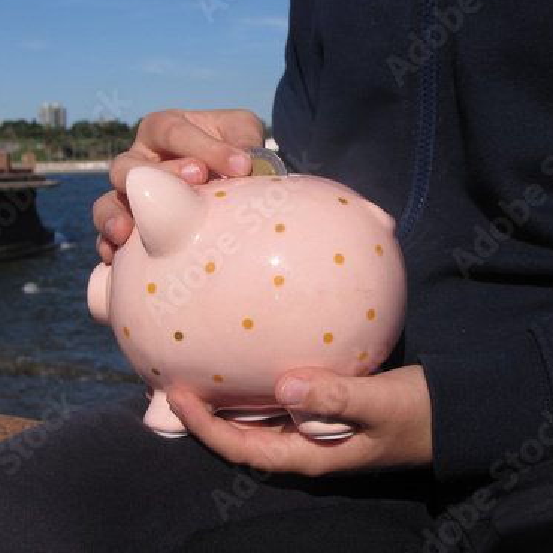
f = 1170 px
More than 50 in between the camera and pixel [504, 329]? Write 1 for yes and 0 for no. 0
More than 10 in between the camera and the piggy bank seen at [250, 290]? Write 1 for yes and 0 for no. 1
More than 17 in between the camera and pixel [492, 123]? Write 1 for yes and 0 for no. 1
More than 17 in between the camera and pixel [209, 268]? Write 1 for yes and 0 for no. 1
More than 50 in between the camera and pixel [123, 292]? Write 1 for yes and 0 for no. 0
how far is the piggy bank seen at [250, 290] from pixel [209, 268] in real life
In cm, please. 2.5
